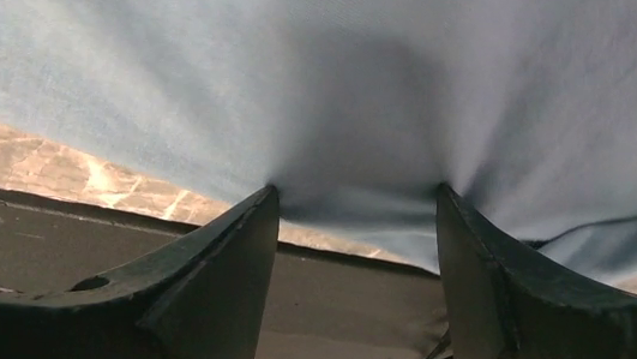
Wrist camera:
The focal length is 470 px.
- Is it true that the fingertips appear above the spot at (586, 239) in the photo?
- Yes.
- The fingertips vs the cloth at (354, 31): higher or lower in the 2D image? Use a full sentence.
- In the 2D image, the fingertips appear lower than the cloth at (354, 31).
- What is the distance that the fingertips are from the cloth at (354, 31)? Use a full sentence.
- The gap from the gripper tips to the cloth is around 6.0 cm.
